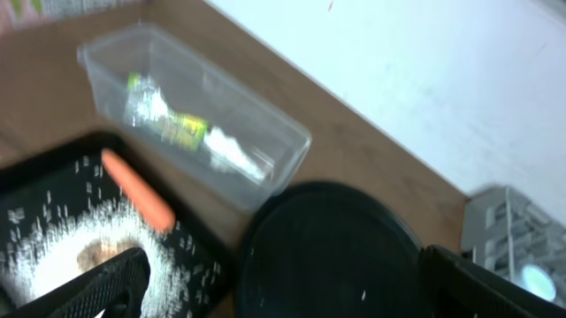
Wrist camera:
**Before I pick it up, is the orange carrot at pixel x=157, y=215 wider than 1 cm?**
Yes

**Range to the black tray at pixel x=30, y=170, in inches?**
12.9 in from the camera.

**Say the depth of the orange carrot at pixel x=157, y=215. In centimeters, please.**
Around 35.5 cm.

